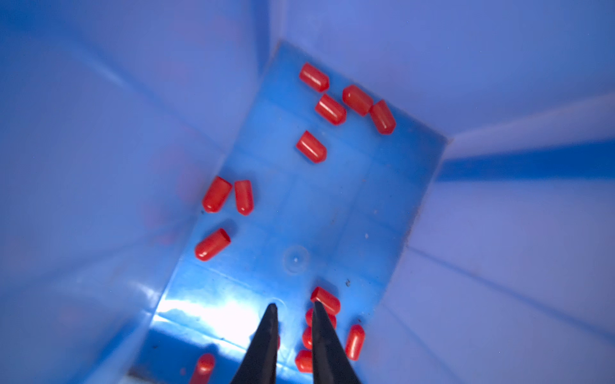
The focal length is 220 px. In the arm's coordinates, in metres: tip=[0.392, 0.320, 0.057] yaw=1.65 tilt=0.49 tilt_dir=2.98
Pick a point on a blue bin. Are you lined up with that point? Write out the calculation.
Blue bin: pixel (496, 247)
Where the gripper would land: (290, 278)
Error right in the image ≈ 0.084 m
Error up in the image ≈ 0.028 m
Image right, in the arm's axes = (cos(yaw), sin(yaw)) = (cos(1.65), sin(1.65)) = (-0.079, 0.997)
Image up, in the arm's axes = (-sin(yaw), cos(yaw)) = (-0.997, -0.079)
Move = error right × image right + error up × image up = 0.084 × (-0.079, 0.997) + 0.028 × (-0.997, -0.079) = (-0.035, 0.082) m
Target = tip + move = (0.392, 0.320) + (-0.035, 0.082) = (0.357, 0.402) m
Distance to move = √((-0.035)² + 0.082²) = 0.089 m
Lined up (within 0.02 m)? 0.089 ≥ 0.02, so no
